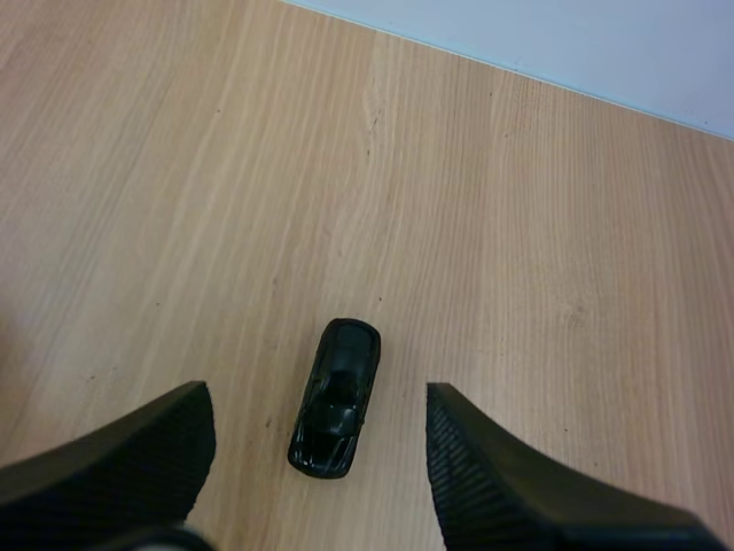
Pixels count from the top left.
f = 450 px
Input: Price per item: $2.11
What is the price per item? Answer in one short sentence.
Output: The price per item is $2.11.
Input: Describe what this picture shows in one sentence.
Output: A small black toy car sits on a light wood-grain surface between the two dark, ridged fingers of a gripper.
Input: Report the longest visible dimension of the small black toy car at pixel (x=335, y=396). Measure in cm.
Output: 6.8
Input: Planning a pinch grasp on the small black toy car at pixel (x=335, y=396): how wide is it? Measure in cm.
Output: 2.7
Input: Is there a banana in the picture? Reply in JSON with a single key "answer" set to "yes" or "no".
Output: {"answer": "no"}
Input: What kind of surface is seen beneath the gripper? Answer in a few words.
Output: A light wood-grain surface
